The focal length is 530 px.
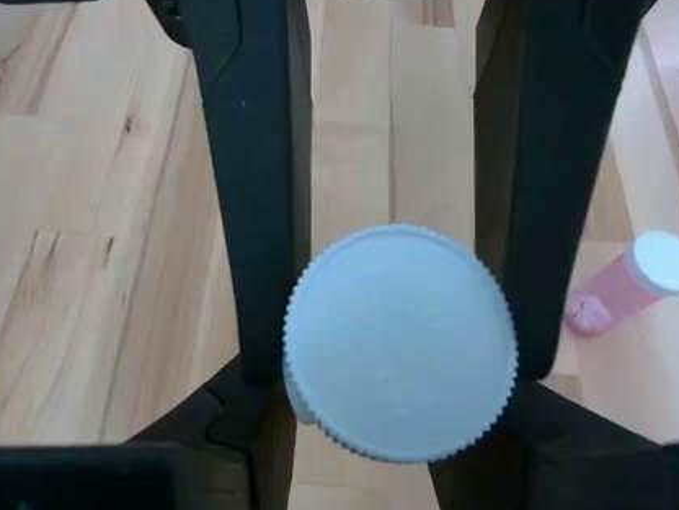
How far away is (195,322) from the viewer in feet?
0.790

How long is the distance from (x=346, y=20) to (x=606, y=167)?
18.4 centimetres

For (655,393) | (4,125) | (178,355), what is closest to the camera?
(178,355)

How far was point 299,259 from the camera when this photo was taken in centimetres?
7.0

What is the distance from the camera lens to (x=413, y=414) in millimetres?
58

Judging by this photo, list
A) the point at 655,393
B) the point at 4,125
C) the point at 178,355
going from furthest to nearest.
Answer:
the point at 4,125 > the point at 655,393 > the point at 178,355

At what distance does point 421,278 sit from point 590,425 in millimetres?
27

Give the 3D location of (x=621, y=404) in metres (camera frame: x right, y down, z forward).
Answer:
(0.128, 0.068, 0.251)

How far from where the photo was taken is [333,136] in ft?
0.982

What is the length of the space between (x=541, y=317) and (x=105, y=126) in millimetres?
279

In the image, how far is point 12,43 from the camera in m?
0.304

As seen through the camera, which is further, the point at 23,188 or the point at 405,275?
the point at 23,188

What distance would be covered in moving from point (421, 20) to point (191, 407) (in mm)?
344

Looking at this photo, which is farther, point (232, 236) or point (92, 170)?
point (92, 170)

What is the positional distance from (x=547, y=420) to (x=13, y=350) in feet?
0.763

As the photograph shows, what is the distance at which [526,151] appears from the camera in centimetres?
6.5

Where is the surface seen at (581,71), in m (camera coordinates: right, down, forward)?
(0.029, -0.022, 0.064)

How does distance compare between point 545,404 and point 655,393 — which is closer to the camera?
point 545,404

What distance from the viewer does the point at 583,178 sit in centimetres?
6.5

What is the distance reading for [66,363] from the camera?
0.737ft

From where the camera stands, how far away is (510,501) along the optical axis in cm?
6.4

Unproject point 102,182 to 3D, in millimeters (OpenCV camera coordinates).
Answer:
(-125, -38, 268)
